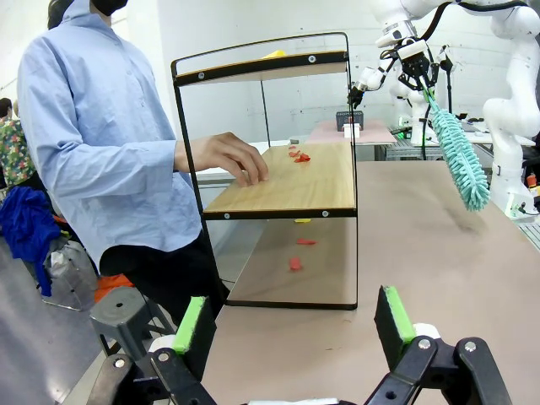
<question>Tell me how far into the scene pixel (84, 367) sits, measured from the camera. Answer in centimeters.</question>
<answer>Looks like 128cm.</answer>
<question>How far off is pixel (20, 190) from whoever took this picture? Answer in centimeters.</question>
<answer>136cm or so.</answer>
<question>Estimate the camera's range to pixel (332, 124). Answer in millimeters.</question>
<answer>About 2440mm from the camera.</answer>
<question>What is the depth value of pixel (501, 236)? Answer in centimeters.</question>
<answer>Close to 51cm.</answer>
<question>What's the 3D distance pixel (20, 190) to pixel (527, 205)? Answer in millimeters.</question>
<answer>Straight line: 2456mm.</answer>
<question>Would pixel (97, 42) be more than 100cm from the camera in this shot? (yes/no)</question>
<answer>No</answer>
